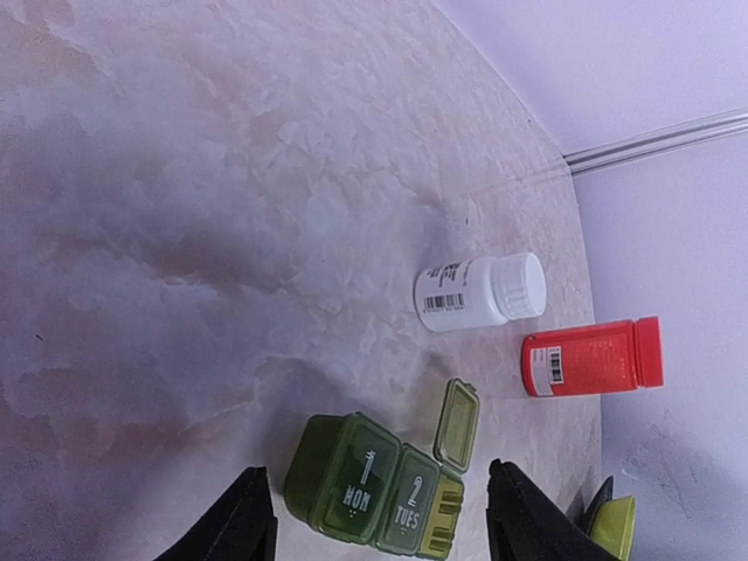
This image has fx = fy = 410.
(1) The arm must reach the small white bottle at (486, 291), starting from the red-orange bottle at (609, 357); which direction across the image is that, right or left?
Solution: left
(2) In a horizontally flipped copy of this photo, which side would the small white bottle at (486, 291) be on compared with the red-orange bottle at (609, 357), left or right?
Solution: right
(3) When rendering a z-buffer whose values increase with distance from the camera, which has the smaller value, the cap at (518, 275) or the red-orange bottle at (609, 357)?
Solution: the cap
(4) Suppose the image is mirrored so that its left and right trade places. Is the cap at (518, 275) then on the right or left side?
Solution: left
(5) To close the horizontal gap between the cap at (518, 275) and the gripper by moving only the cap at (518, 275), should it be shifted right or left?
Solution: left
